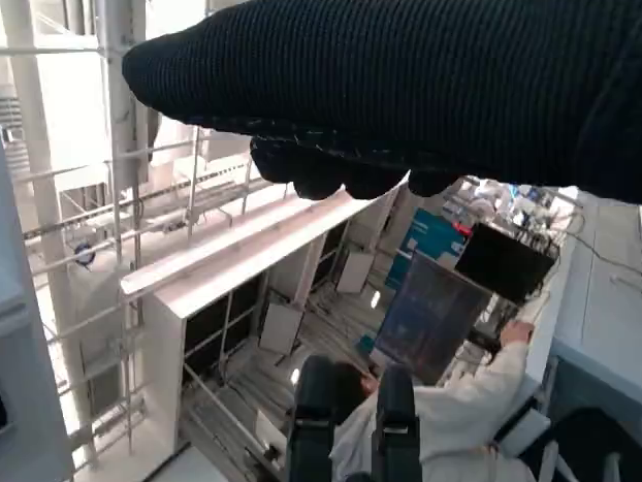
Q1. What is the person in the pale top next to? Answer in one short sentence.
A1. The person is next to a dark monitor screen.

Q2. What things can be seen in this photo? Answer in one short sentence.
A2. There is a black ribbed glove, black gripper fingers, a person in a pale top, dark screens, metal railings and cables.

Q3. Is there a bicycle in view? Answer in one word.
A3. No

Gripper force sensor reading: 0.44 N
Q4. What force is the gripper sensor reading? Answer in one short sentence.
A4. The gripper force sensor reads 0.44 N.

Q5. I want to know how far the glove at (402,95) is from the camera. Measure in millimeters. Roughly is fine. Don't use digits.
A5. sixty-two millimetres

